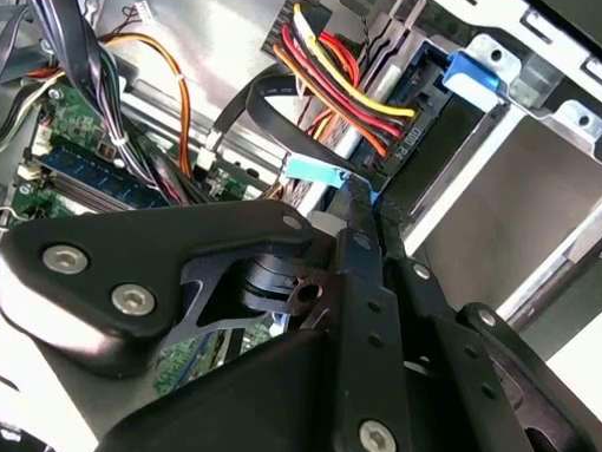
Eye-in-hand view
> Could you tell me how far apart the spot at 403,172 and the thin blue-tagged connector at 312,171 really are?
1.2 inches
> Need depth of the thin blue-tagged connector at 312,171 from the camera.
6.5 inches
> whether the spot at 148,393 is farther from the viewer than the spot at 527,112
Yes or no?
no
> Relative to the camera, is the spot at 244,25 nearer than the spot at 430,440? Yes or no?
no
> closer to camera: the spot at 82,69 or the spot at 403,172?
the spot at 403,172
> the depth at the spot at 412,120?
5.6 inches
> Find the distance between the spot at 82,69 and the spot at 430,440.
7.8 inches
